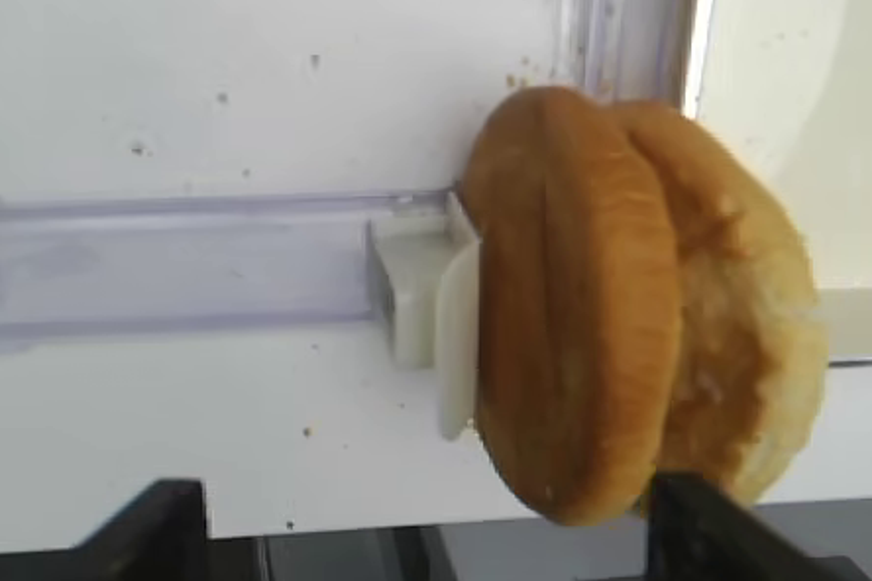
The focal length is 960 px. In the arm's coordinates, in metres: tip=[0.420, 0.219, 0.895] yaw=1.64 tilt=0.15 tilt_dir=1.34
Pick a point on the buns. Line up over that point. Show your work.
Buns: pixel (639, 303)
Going straight down, the gripper lands at: (346, 230)
Error right in the picture ≈ 0.040 m
Error up in the picture ≈ 0.014 m, after correcting for the viewing angle (in raw pixels, the point is below the landing spot)
Picture right, in the arm's axes = (cos(yaw), sin(yaw)) = (cos(1.64), sin(1.64)) = (-0.069, 0.998)
Picture up, in the arm's axes = (-sin(yaw), cos(yaw)) = (-0.998, -0.069)
Move = error right * picture right + error up * picture up = 0.040 * (-0.069, 0.998) + 0.014 * (-0.998, -0.069) = (-0.017, 0.039) m
Target = tip + move = (0.420, 0.219) + (-0.017, 0.039) = (0.403, 0.258) m
Distance to move = sqrt((-0.017)^2 + 0.039^2) = 0.043 m
Lined up before moving (within 0.02 m)? 0.043 >= 0.02, so no
